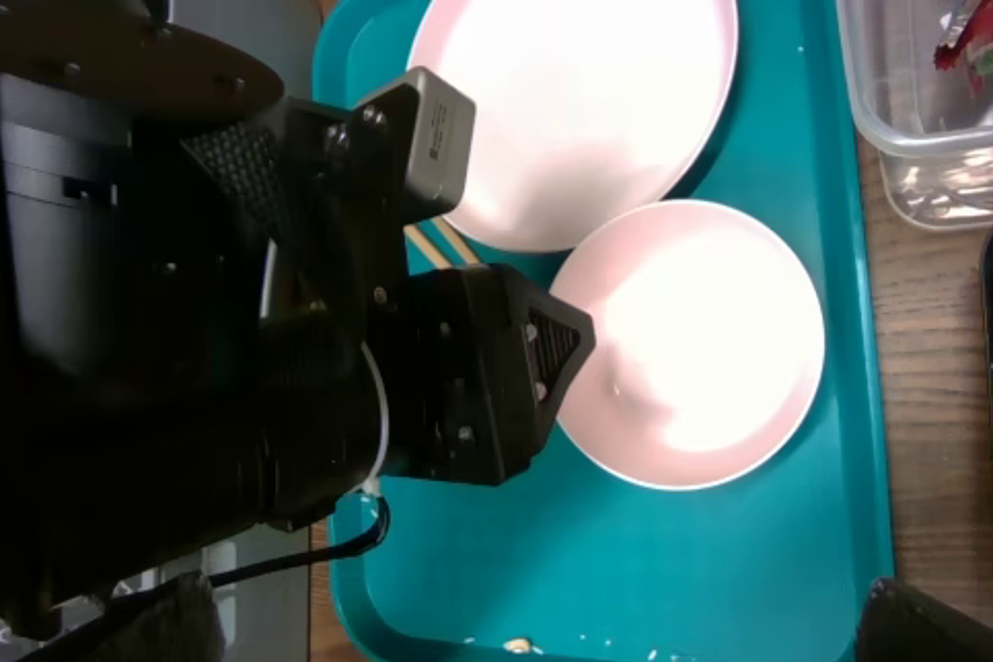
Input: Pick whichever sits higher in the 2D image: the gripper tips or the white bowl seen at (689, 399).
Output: the white bowl seen at (689, 399)
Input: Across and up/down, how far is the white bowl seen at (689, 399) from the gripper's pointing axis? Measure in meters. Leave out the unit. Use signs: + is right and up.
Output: 0.071, -0.073
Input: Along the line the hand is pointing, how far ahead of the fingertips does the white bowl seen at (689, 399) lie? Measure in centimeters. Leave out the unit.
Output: 20.8
